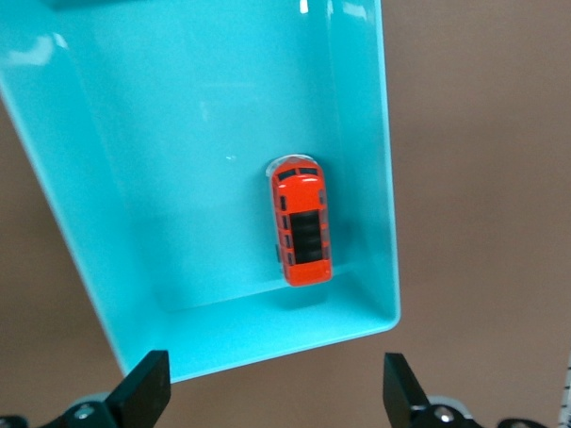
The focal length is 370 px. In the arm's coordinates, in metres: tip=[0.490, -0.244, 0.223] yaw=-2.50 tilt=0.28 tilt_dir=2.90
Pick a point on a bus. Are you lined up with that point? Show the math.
Bus: at (301, 234)
Where the gripper would land: (251, 216)
Error right in the picture ≈ 0.043 m
Error up in the picture ≈ -0.004 m
Picture right, in the arm's axes = (cos(yaw), sin(yaw)) = (cos(-2.50), sin(-2.50)) = (-0.801, -0.598)
Picture up, in the arm's axes = (-sin(yaw), cos(yaw)) = (0.598, -0.801)
Move = error right * picture right + error up * picture up = 0.043 * (-0.801, -0.598) + (-0.004) * (0.598, -0.801) = (-0.037, -0.023) m
Target = tip + move = (0.490, -0.244) + (-0.037, -0.023) = (0.453, -0.267) m
Length of the move = sqrt((-0.037)^2 + (-0.023)^2) = 0.044 m
Lined up (within 0.02 m)? 0.044 >= 0.02, so no
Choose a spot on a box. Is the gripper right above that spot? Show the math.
Box: at (122, 169)
Where the gripper would land: (251, 216)
Error right in the picture ≈ -0.116 m
Error up in the picture ≈ 0.054 m
Picture right, in the arm's axes = (cos(yaw), sin(yaw)) = (cos(-2.50), sin(-2.50)) = (-0.801, -0.598)
Picture up, in the arm's axes = (-sin(yaw), cos(yaw)) = (0.598, -0.801)
Move = error right * picture right + error up * picture up = -0.116 * (-0.801, -0.598) + 0.054 * (0.598, -0.801) = (0.125, 0.026) m
Target = tip + move = (0.490, -0.244) + (0.125, 0.026) = (0.615, -0.218) m
Length of the move = sqrt(0.125^2 + 0.026^2) = 0.128 m
Lined up (within 0.02 m)? 0.128 >= 0.02, so no
